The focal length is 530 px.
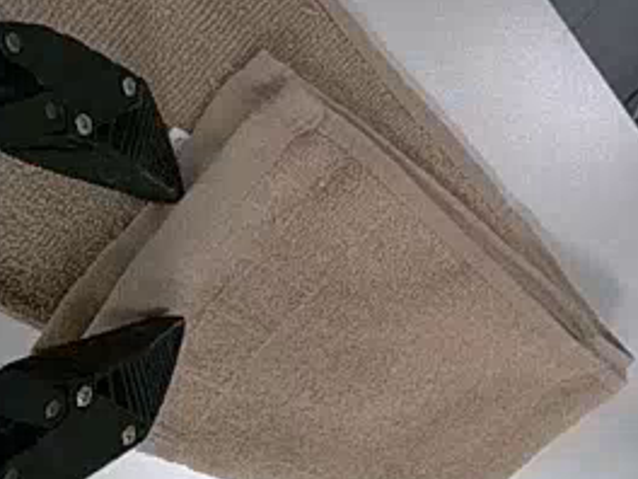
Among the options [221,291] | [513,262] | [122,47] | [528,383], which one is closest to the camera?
[122,47]

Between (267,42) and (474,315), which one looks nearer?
(267,42)

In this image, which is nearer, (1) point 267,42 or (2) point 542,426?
(1) point 267,42

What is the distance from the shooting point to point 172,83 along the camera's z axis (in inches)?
7.53

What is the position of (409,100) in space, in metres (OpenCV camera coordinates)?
(0.037, -0.056, 0.212)

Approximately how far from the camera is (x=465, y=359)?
0.905 feet

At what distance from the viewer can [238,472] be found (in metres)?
0.273

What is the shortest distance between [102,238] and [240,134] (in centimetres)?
6.7

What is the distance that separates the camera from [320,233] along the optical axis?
0.739 feet

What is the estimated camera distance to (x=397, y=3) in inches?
7.71

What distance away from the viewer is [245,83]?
192 mm

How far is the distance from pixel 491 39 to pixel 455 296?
0.387ft

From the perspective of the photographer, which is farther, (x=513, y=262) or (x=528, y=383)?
(x=528, y=383)

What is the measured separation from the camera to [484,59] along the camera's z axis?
21.2 centimetres

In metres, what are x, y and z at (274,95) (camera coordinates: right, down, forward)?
(-0.016, -0.052, 0.192)

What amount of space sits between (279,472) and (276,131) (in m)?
0.187

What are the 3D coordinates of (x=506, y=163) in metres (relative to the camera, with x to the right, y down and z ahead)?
(0.086, -0.035, 0.235)

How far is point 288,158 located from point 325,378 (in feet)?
0.389

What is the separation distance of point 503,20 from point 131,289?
0.584 feet

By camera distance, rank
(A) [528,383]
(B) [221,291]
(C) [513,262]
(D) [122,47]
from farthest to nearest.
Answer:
(A) [528,383]
(C) [513,262]
(B) [221,291]
(D) [122,47]

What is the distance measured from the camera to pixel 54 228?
0.200 m

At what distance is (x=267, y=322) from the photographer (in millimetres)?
240

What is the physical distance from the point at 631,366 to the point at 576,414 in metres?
0.054
